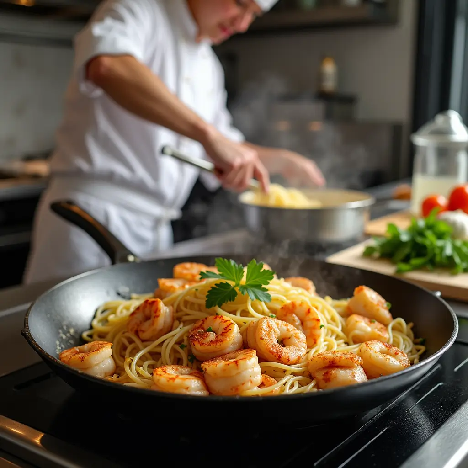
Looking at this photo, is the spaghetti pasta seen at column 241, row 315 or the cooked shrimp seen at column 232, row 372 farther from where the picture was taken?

the spaghetti pasta

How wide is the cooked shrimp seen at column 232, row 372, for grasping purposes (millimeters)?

36 mm

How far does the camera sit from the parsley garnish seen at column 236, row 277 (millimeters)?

636 mm

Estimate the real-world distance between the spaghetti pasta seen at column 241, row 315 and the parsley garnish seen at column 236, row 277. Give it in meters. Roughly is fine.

0.04 m

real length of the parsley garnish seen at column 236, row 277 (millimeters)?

54 mm

